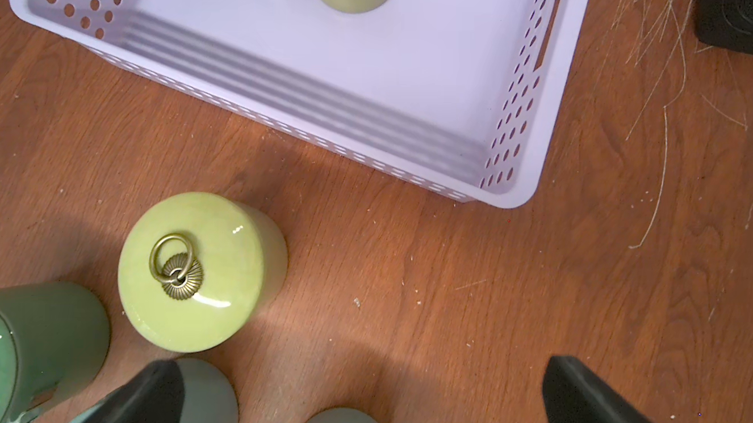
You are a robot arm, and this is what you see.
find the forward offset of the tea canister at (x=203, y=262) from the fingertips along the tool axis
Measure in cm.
9.2
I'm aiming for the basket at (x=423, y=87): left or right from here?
right
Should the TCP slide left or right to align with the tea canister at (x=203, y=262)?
left
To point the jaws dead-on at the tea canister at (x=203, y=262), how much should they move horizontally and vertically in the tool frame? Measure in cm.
8.5 left / 4.1 down
